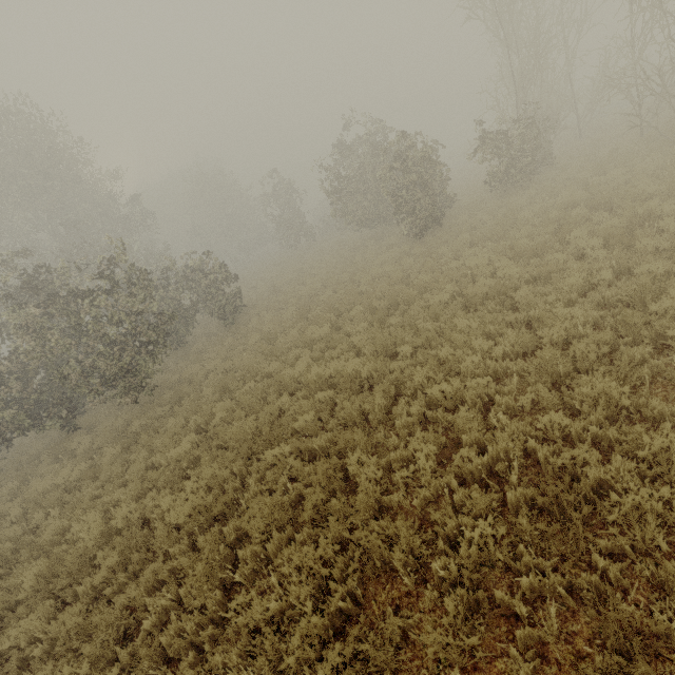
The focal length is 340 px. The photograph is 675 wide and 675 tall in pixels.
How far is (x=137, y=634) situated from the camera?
5.07 m

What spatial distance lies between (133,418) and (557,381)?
461 inches

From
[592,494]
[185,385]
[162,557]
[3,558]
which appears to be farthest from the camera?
[185,385]

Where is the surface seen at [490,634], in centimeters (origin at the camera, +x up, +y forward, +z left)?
(-298, 338, -154)

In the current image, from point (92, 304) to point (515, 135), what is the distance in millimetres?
19343

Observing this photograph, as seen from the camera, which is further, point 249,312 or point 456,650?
point 249,312

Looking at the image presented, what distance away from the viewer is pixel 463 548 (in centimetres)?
392

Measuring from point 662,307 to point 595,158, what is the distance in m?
15.5

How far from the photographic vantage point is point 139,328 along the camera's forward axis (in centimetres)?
1160

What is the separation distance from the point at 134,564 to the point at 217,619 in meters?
2.21

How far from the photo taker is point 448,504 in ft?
15.4

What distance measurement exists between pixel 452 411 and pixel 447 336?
5.95 ft

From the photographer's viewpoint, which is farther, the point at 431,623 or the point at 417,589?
the point at 417,589

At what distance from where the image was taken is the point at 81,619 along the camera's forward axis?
5191 mm

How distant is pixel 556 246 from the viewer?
9820 mm

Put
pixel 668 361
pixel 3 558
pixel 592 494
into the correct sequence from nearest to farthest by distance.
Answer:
pixel 592 494 → pixel 668 361 → pixel 3 558

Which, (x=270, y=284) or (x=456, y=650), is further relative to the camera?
(x=270, y=284)

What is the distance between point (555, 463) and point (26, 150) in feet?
93.8

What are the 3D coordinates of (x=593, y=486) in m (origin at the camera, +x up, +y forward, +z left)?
(-1.77, 3.99, -3.03)

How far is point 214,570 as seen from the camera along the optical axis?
5.05 metres

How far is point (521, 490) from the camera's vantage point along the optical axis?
165 inches

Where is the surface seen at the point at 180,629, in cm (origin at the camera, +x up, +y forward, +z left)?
(-400, 462, 215)

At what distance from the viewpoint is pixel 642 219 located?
9.17m
